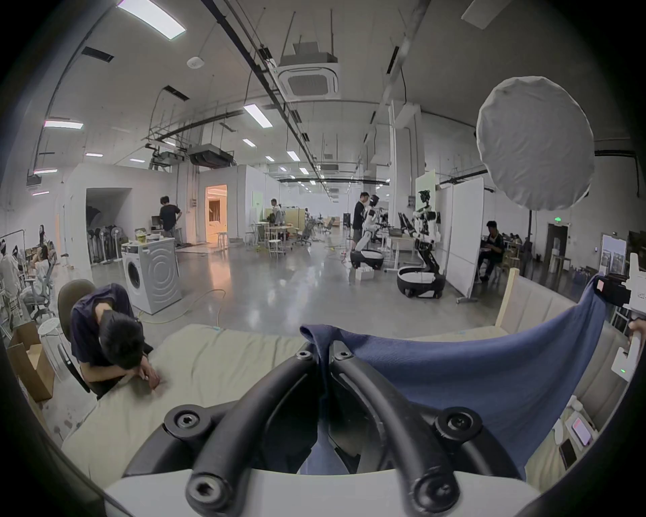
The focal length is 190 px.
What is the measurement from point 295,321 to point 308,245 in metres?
4.499

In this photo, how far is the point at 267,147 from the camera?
6559mm

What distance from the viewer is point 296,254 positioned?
5.223m

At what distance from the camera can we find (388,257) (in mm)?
4550

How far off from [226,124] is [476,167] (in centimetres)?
994.0

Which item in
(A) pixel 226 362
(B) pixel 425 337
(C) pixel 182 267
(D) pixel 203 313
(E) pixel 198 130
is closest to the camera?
(A) pixel 226 362

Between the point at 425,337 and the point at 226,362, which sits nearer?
the point at 226,362

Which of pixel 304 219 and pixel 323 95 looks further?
pixel 304 219

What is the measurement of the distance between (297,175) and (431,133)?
5.429m

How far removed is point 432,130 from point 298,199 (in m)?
5.755

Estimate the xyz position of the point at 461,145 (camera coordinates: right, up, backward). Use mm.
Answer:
(5354, 4410, -5317)

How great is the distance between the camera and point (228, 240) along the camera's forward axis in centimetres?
641.5

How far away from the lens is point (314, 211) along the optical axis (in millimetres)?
7096

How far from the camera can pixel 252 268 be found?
3893 millimetres

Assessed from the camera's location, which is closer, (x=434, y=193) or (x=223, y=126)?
(x=434, y=193)

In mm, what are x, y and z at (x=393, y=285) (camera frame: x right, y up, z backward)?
(1178, -443, -3068)

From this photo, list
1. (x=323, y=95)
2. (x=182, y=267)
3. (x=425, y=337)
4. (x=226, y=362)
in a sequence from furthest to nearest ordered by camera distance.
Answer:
(x=182, y=267) > (x=323, y=95) > (x=425, y=337) > (x=226, y=362)

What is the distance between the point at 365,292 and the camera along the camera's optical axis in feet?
9.149

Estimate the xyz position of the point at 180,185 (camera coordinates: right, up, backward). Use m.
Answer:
(-5.247, 2.713, -5.450)

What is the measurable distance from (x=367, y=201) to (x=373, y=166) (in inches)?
135.91

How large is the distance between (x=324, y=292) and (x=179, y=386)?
2422mm

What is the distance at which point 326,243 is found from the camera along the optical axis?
21.854ft

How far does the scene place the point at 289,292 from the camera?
2.785m
